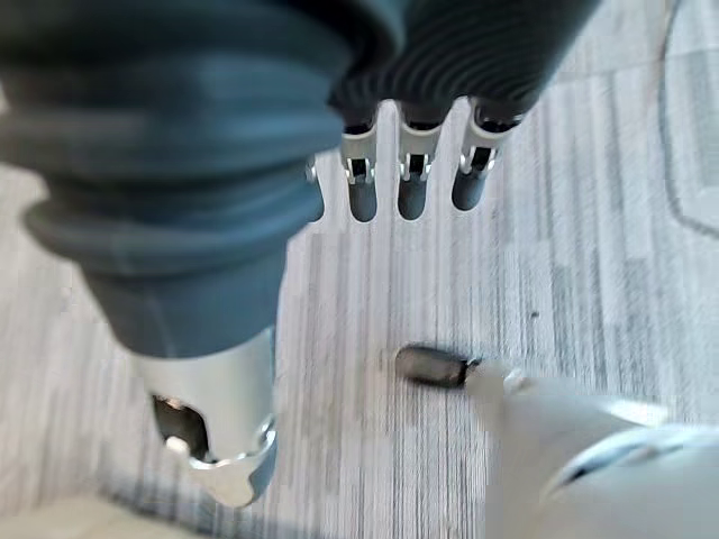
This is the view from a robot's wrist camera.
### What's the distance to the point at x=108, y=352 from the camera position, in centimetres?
96.6 centimetres

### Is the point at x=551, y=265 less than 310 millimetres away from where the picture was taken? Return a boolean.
false

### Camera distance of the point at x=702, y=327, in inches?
18.5 inches

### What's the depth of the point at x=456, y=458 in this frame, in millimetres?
566 millimetres

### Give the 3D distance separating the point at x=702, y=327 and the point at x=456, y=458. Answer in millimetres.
384 millimetres

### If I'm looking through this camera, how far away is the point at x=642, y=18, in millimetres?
552 millimetres

